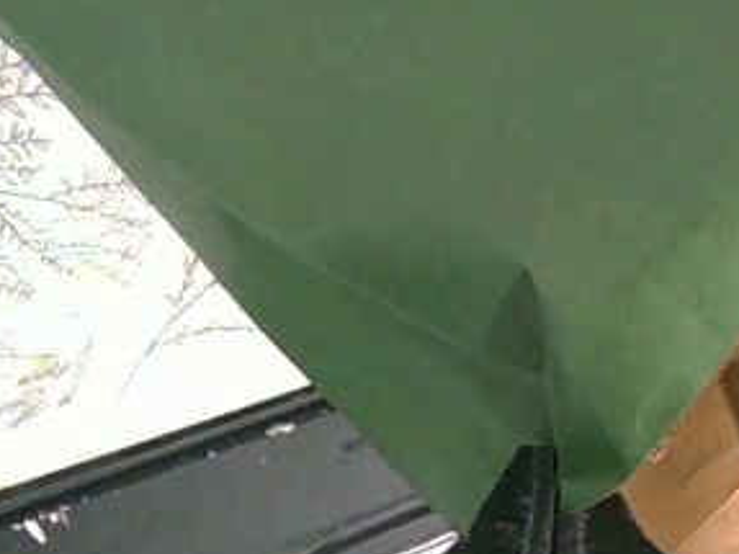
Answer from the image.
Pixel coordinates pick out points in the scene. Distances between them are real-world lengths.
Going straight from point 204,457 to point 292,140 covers 23 centimeters.
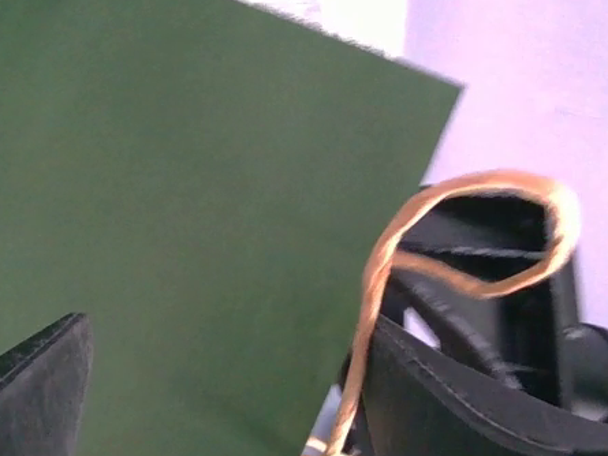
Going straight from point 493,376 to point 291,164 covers 9 centimeters.
